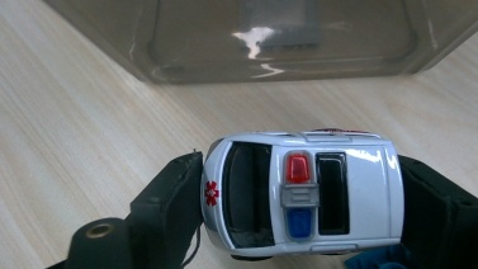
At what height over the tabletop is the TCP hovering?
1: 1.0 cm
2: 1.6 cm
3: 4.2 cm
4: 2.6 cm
3
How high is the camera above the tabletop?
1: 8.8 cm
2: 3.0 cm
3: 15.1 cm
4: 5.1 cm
3
